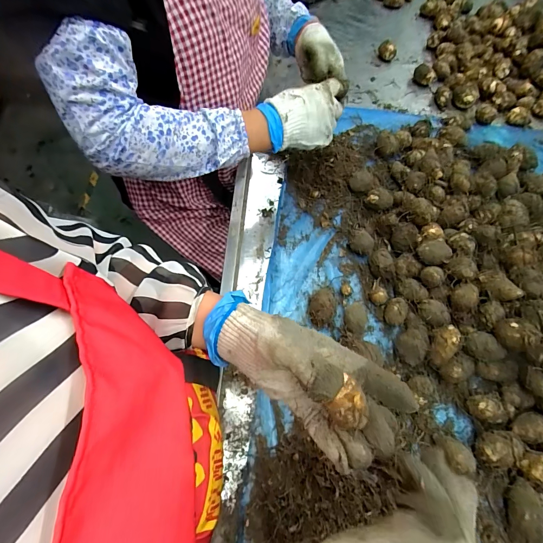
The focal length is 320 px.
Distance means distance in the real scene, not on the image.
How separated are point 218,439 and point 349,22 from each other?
3.417 feet

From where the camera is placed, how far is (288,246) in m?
0.55

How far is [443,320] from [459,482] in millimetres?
260

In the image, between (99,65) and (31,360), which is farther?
(99,65)

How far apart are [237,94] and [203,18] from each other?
0.11m

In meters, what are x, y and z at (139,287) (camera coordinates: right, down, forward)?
(-0.131, 0.016, 0.315)

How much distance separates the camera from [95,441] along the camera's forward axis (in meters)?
0.17

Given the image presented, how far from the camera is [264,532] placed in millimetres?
378

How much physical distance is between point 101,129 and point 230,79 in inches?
8.19

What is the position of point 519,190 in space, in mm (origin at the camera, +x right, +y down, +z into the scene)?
(455, -149, 582)

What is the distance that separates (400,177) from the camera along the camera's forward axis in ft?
1.91

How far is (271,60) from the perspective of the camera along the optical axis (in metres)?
0.76

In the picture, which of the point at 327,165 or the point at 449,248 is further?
the point at 327,165

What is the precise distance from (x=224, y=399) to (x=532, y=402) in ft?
1.37

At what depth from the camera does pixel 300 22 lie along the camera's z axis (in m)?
0.54

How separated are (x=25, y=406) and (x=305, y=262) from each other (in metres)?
0.43

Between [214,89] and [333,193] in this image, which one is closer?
[214,89]

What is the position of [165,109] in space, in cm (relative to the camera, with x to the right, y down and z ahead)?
(-13.4, -20.4, 39.9)

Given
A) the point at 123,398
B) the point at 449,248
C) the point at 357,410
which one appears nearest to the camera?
the point at 123,398

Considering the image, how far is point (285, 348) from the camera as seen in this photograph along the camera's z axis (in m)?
0.27

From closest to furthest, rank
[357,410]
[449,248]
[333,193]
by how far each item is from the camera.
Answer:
[357,410] → [449,248] → [333,193]

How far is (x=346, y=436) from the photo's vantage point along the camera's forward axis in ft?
0.88

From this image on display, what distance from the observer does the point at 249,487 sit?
40.5 centimetres
